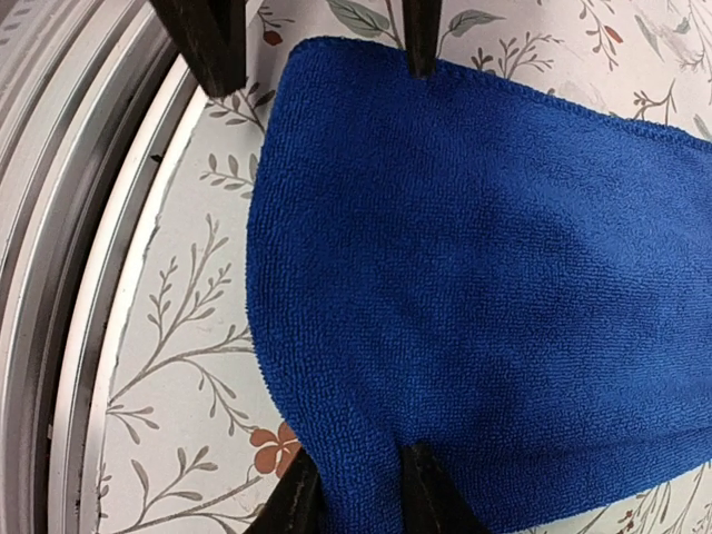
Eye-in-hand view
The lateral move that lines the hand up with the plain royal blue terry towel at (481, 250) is 3.2 cm to the right.
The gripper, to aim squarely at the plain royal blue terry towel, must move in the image up.
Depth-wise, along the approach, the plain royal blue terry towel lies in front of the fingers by 3.0 cm.
